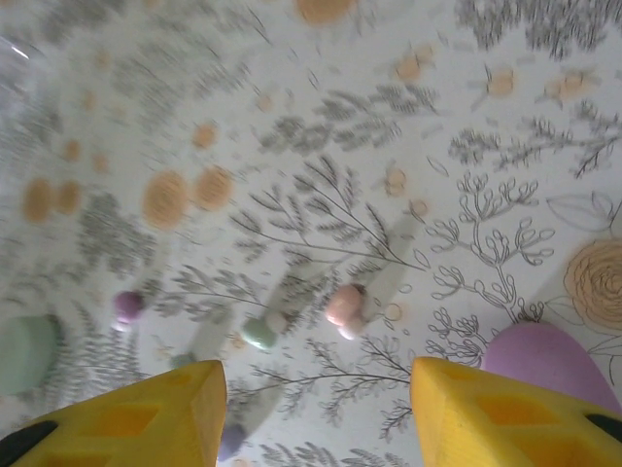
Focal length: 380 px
to bring the green case at (24, 352) to the lilac case at (549, 365), closer to camera or farther from camera?
A: closer B: farther
A
Is the lilac case at (549, 365) right of the claw?
A: No B: Yes
B
left or right: which way does the green case at (24, 352) go to reach the lilac case at (549, 365)?
A: right B: left
A
